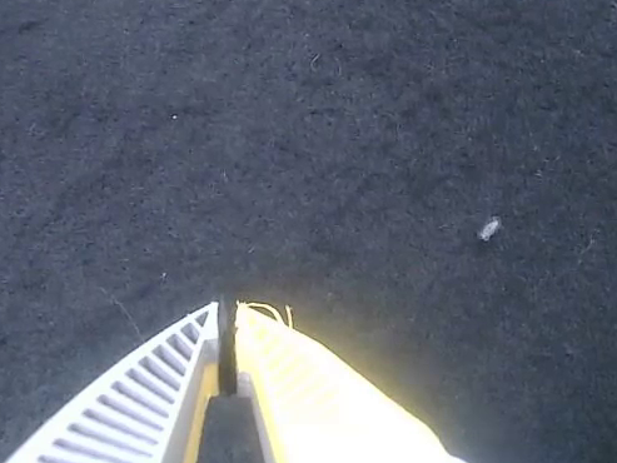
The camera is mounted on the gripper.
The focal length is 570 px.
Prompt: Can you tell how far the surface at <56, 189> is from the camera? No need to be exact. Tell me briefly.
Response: The surface at <56, 189> sits about 17 centimeters away.

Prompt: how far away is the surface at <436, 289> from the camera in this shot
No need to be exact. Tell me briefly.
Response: 17 centimeters from the camera.

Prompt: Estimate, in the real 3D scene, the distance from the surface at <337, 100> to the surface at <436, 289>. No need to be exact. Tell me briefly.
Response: About 7 centimeters apart.

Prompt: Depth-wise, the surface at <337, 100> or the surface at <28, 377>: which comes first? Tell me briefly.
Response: That would be the surface at <28, 377>.

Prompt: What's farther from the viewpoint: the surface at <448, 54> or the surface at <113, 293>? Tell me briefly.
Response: The surface at <448, 54> is further.

